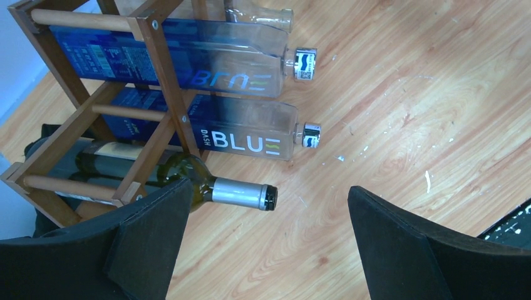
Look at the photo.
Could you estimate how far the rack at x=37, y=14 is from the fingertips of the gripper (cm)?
26.0 cm
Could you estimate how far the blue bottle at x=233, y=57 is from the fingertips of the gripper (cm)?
17.6 cm
